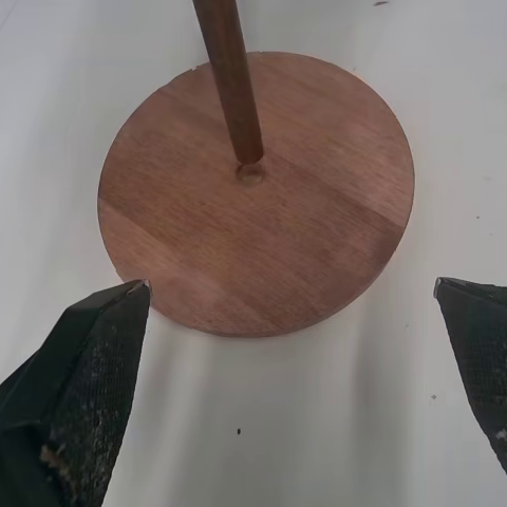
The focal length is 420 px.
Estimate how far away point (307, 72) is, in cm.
20.6
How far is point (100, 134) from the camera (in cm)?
21.8
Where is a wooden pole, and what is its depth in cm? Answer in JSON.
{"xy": [219, 15], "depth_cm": 11.1}
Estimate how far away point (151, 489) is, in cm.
14.7
